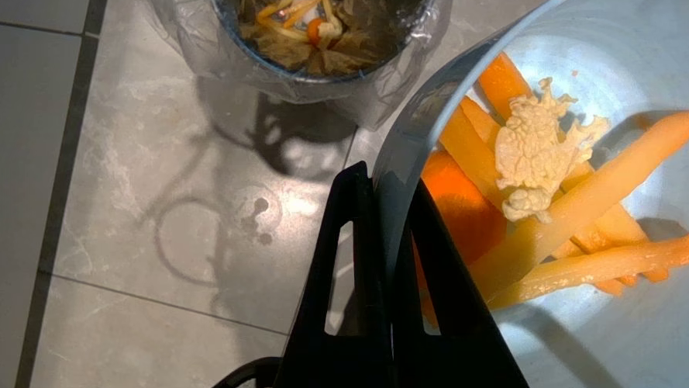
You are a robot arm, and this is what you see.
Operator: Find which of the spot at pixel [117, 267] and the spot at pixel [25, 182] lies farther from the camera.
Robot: spot at pixel [117, 267]
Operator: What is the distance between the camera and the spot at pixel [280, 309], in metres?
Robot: 0.782
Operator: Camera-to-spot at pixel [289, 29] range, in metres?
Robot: 0.629
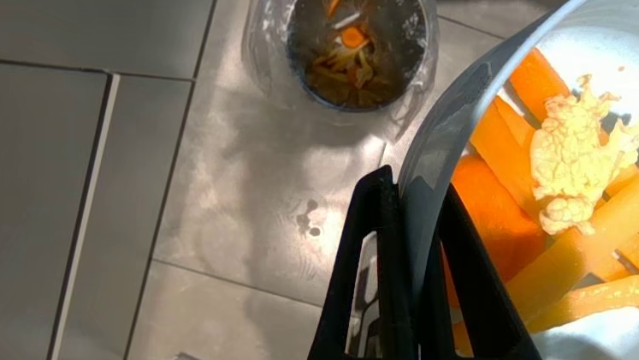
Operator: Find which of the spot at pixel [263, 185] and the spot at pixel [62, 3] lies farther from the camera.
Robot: spot at pixel [263, 185]
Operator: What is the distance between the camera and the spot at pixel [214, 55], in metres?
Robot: 1.027
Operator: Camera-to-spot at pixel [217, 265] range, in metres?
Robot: 1.093
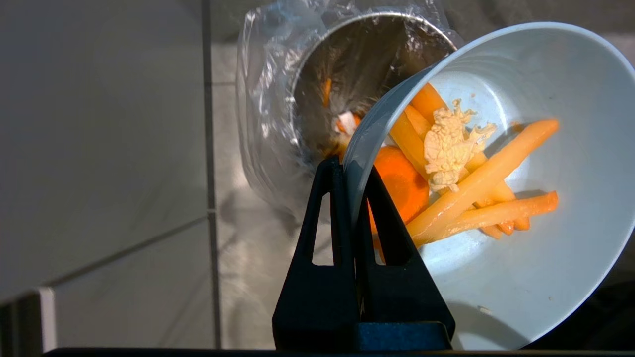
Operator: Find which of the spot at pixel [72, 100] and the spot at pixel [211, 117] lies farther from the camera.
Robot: spot at pixel [211, 117]
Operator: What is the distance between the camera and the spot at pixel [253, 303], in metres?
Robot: 0.622
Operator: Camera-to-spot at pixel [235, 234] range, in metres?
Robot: 0.614
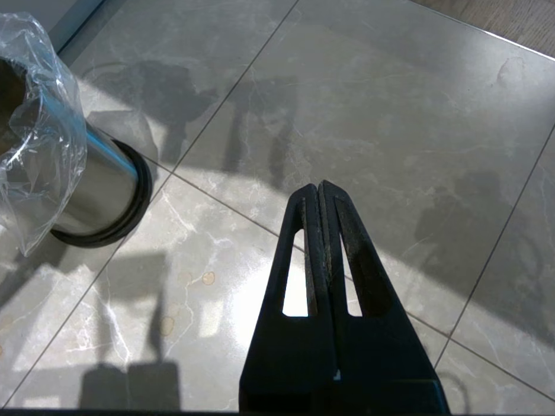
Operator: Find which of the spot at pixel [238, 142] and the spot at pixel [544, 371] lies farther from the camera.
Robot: spot at pixel [238, 142]
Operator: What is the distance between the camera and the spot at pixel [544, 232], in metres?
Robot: 0.638
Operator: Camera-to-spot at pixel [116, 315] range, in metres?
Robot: 0.692
